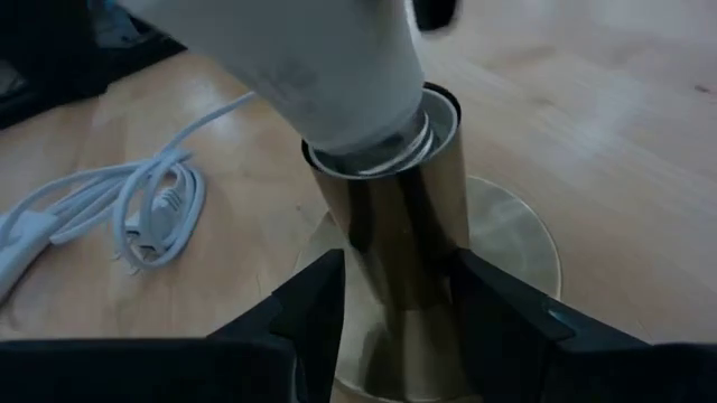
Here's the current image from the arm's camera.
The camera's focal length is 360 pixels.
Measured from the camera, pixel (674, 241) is 13 centimeters away.
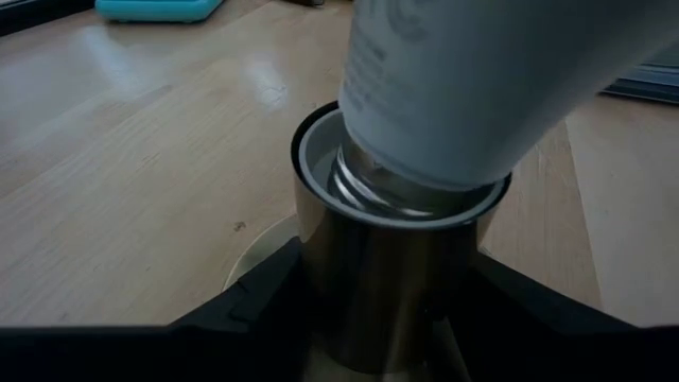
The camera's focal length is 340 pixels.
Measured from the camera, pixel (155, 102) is 22 centimeters away.
